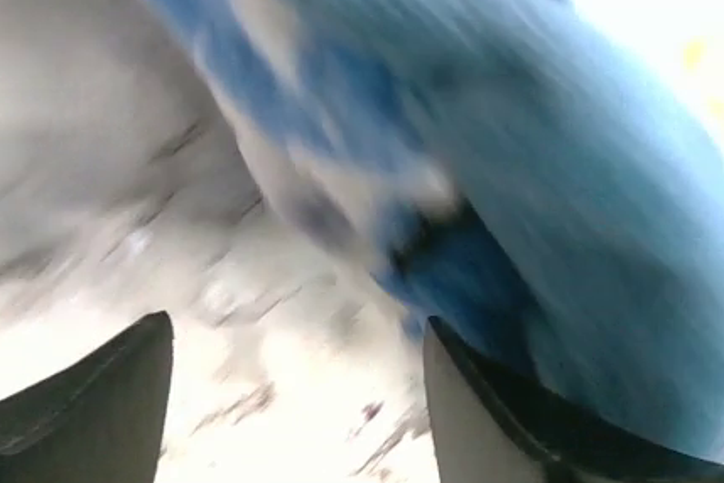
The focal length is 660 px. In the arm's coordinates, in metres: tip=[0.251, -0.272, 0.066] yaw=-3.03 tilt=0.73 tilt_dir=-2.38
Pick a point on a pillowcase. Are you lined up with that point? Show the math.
Pillowcase: pixel (510, 152)
Going straight down, the gripper lands at: (193, 243)
Offset right in the picture ≈ 0.011 m
Offset up in the picture ≈ 0.051 m
Picture right, in the arm's axes = (cos(yaw), sin(yaw)) = (cos(-3.03), sin(-3.03)) = (-0.994, -0.111)
Picture up, in the arm's axes = (-sin(yaw), cos(yaw)) = (0.111, -0.994)
Move = offset right * picture right + offset up * picture up = 0.011 * (-0.994, -0.111) + 0.051 * (0.111, -0.994) = (-0.005, -0.052) m
Goal = tip + move = (0.251, -0.272) + (-0.005, -0.052) = (0.246, -0.324) m
Length of the move = sqrt((-0.005)^2 + (-0.052)^2) = 0.052 m
Lined up (within 0.02 m)? 0.052 >= 0.02, so no
